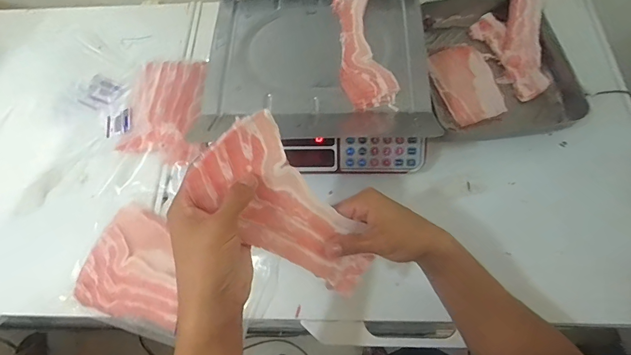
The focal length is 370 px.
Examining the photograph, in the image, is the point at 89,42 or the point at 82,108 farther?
the point at 89,42

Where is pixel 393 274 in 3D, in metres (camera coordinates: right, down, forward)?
(0.118, 0.146, 0.551)

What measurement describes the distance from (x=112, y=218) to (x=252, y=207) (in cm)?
36.7

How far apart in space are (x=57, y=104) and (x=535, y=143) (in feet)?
2.852

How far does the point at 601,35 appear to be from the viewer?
66.3 centimetres

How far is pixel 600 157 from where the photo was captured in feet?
1.909

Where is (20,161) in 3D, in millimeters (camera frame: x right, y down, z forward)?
(-527, -28, 653)

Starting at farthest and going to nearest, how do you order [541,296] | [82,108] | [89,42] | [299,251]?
[89,42]
[82,108]
[541,296]
[299,251]

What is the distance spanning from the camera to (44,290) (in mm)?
585

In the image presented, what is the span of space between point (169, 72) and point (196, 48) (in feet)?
0.311

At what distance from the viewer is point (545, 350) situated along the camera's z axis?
38.8cm

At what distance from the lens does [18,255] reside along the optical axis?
60.2 centimetres

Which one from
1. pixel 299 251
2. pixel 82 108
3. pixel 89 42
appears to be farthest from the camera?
pixel 89 42

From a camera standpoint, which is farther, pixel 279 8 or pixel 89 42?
pixel 89 42

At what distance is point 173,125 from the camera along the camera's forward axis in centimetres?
63.8

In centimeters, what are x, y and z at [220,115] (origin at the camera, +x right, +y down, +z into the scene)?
(-14.4, -9.5, 55.5)

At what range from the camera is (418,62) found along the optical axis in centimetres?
56.9

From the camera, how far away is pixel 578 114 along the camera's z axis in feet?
1.819

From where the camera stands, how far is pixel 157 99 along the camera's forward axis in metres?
0.656

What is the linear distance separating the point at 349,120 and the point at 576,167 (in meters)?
0.382

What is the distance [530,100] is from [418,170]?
24.1 centimetres

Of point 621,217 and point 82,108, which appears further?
point 82,108

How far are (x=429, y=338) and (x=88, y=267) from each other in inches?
20.60
